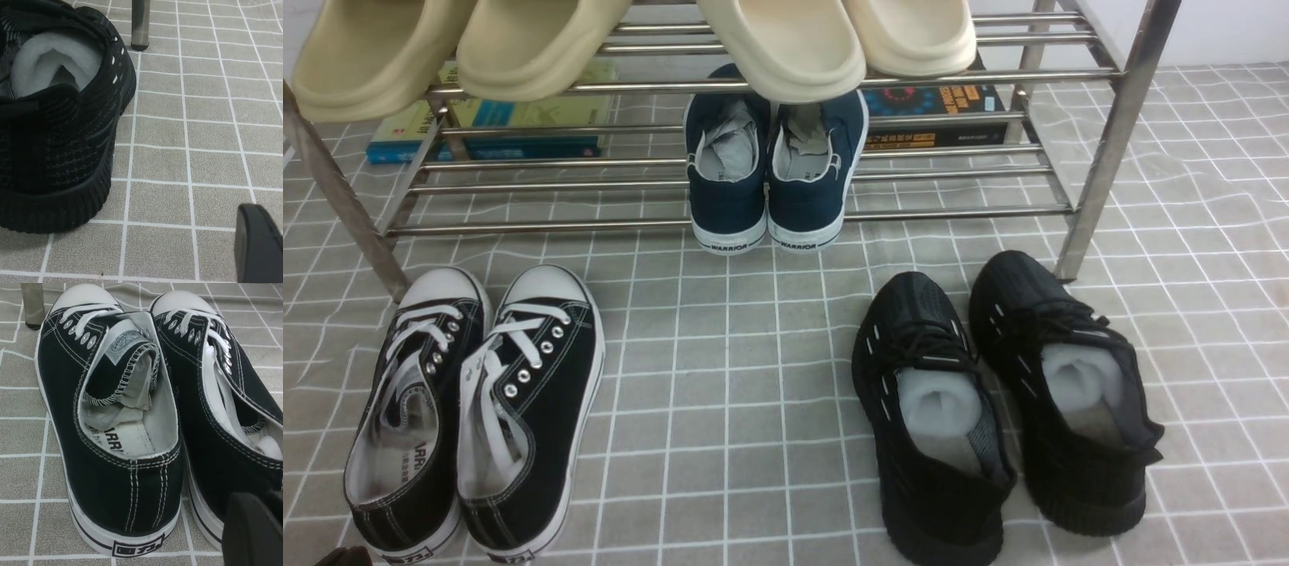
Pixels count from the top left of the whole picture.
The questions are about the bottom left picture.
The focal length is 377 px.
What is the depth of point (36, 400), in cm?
31.9
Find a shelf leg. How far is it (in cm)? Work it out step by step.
Position in the image: (31, 298)
Endpoints: (23, 302), (44, 300)
Size in the image = √((44 - 23)² + (302 - 300)²) = 21 px
Actual size ≈ 2.0 cm
Depth = focal length × actual size / size in the image = 377 × 2.0 / 21 = 35.9 cm
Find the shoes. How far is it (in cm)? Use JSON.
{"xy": [118, 490], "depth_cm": 18.6}
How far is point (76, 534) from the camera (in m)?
0.233
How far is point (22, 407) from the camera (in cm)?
31.1
